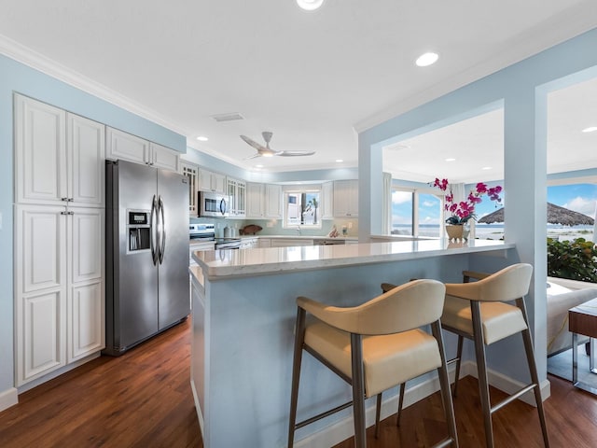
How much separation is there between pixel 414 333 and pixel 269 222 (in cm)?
567

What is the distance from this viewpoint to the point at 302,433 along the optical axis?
1449mm

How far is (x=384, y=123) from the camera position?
3145 millimetres

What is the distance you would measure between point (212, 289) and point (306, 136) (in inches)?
130

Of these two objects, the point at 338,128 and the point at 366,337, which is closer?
the point at 366,337

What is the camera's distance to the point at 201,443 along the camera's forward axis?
1568 mm

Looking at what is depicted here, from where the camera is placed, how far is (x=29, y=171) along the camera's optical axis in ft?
6.72

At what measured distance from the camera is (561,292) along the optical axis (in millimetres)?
2572

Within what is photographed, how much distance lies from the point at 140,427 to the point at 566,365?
11.1 ft

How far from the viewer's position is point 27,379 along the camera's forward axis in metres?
2.02

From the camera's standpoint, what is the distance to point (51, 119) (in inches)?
86.2

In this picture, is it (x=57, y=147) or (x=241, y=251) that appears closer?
(x=241, y=251)

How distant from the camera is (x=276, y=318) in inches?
54.1

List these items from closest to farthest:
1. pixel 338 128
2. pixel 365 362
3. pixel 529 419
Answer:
1. pixel 365 362
2. pixel 529 419
3. pixel 338 128

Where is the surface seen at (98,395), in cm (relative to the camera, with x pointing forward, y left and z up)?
(201, 146, -125)

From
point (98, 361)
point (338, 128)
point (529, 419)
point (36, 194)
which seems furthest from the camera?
point (338, 128)

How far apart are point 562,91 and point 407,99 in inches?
58.2

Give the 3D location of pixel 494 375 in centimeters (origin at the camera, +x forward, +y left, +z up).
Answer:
(211, -150, -116)

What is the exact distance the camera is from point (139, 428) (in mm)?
1684

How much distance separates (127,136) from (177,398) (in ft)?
8.15

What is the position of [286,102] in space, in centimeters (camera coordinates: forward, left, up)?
(290, 12, 128)

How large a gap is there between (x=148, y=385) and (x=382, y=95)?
128 inches

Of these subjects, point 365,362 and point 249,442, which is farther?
point 249,442
